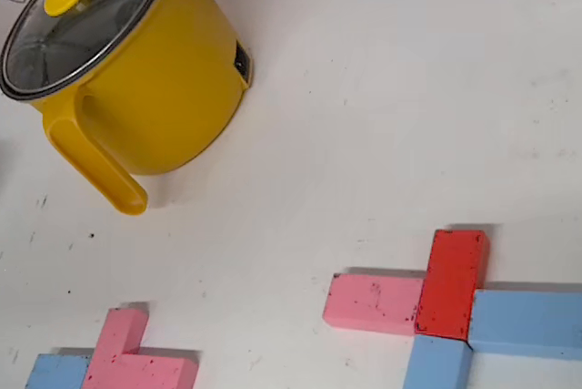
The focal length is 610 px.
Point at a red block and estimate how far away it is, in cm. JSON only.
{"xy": [451, 282], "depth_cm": 33.8}
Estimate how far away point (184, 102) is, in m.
0.477
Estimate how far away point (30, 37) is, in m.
0.480
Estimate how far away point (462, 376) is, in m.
0.316
